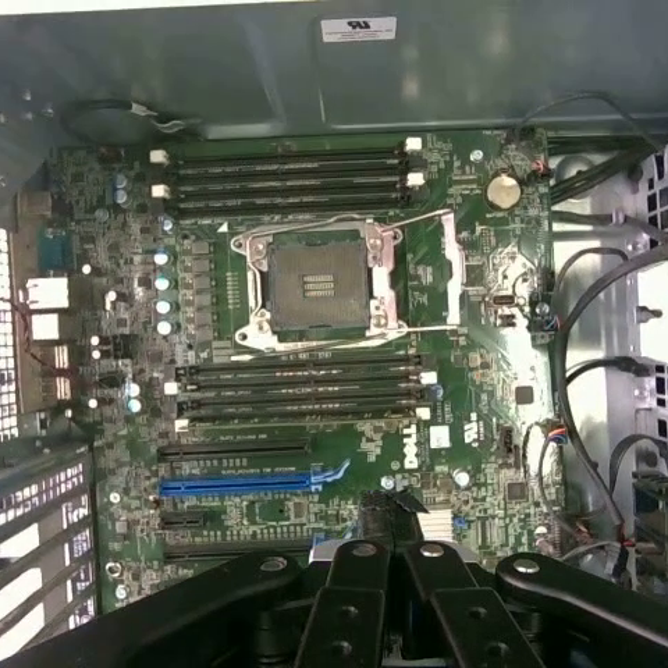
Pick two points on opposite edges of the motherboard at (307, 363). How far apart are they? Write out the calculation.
Physical size ≈ 29.1 cm
Endpoints: (54, 381), (545, 347)
Size in the image = √((545 - 54)² + (381 - 347)²) = 492 px
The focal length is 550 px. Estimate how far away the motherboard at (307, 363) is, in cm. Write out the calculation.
Distance from the camera = focal length × physical size / size in the image = 550 × 29.1 / 492 = 32.5 cm
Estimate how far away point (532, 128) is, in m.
0.327
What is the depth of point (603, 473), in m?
0.346
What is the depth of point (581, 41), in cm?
23.8
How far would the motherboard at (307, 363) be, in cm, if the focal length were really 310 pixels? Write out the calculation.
Distance from the camera = focal length × physical size / size in the image = 310 × 29.1 / 492 = 18.3 cm
